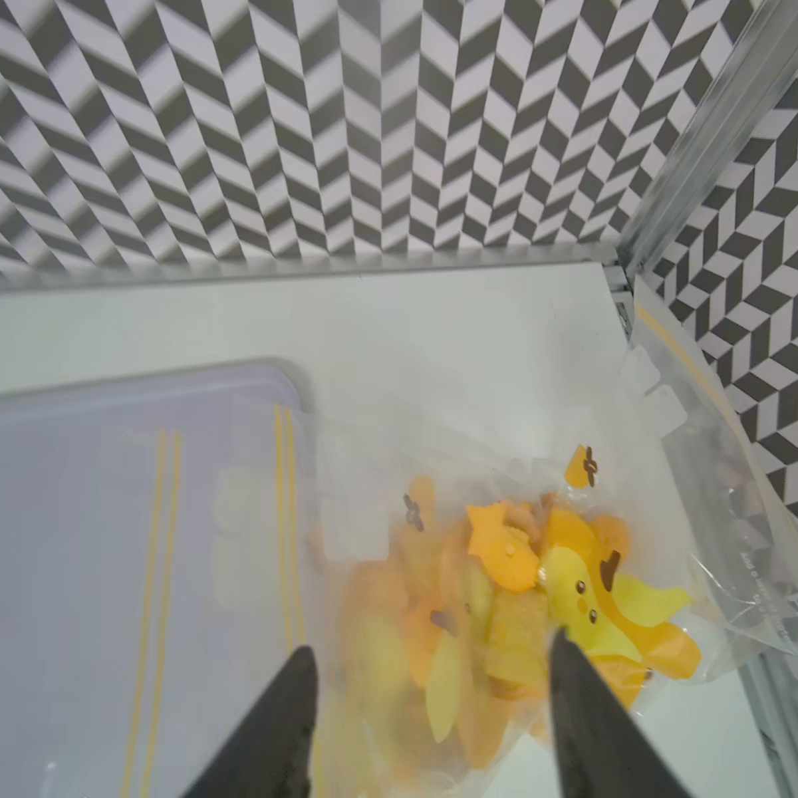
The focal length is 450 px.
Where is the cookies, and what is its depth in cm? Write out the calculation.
Position in the image: (499, 552)
Endpoints: (480, 560), (523, 532)
Apparent size = √((523 - 480)² + (560 - 532)²) = 51 px
Physical size ≈ 3.3 cm
Depth = focal length × physical size / apparent size = 450 × 3.3 / 51 = 29.1 cm
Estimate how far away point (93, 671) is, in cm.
27.1
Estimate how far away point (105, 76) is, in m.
0.280
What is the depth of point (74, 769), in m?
0.253
